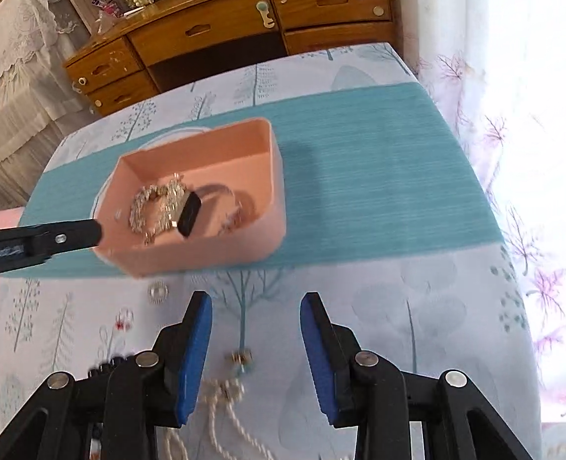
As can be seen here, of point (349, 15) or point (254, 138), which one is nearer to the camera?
point (254, 138)

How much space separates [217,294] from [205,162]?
146 millimetres

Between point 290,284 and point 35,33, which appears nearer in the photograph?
point 290,284

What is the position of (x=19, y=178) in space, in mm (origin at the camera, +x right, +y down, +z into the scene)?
(-1815, -357, 1544)

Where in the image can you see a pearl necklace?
(236,428)

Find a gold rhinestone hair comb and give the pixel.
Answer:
(157, 204)

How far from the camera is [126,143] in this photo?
359 mm

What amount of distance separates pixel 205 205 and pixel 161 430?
0.197 metres

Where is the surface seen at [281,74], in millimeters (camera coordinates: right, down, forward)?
(2, -203, 370)

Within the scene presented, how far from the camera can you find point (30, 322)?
239 millimetres

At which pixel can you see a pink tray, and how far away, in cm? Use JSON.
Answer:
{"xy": [271, 204], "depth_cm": 21.9}

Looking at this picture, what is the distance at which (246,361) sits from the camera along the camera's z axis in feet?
0.651

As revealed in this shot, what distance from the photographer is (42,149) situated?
1.351 metres

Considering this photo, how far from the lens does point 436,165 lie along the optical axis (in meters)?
0.256

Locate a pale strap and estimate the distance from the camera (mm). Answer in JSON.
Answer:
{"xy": [219, 189], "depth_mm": 287}

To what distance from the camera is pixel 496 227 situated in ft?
0.701

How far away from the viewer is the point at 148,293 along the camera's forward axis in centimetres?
23.8

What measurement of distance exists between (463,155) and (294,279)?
0.201 meters

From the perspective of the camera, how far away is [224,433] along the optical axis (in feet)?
0.566

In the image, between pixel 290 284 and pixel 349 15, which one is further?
pixel 349 15

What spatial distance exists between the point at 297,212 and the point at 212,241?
3.02 inches
